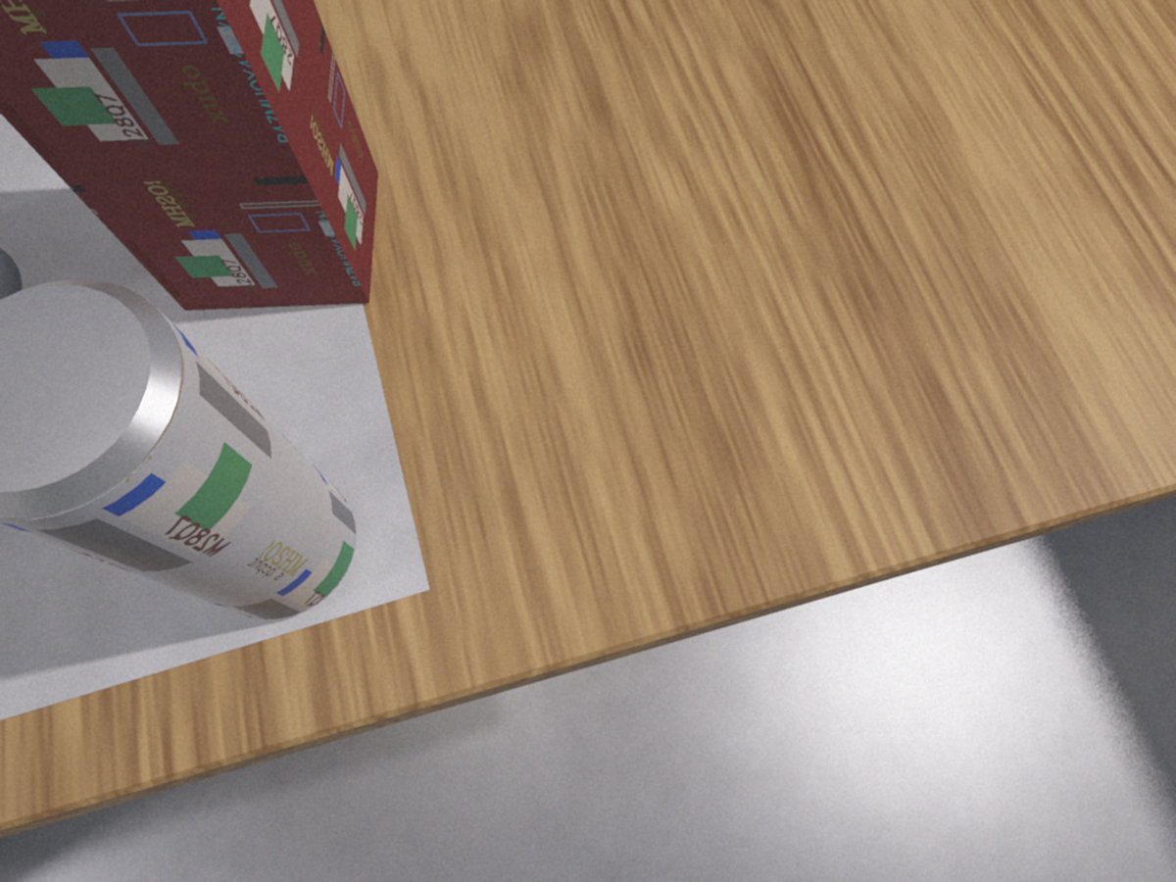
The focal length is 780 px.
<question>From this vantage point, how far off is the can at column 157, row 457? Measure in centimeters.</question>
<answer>~15.5 centimeters</answer>
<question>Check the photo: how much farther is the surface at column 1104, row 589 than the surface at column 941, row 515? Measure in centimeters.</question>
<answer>~73.8 centimeters</answer>
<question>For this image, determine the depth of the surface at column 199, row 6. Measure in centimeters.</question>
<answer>~18.8 centimeters</answer>
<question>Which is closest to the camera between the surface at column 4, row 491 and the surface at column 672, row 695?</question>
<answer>The surface at column 4, row 491</answer>
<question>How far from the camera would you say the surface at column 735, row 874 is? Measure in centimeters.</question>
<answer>~90.3 centimeters</answer>
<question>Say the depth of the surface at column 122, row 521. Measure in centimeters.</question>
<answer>~16.2 centimeters</answer>
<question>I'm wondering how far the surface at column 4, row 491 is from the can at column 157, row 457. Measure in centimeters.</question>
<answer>~2.6 centimeters</answer>
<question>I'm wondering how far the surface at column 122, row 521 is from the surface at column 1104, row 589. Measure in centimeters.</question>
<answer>~116.7 centimeters</answer>
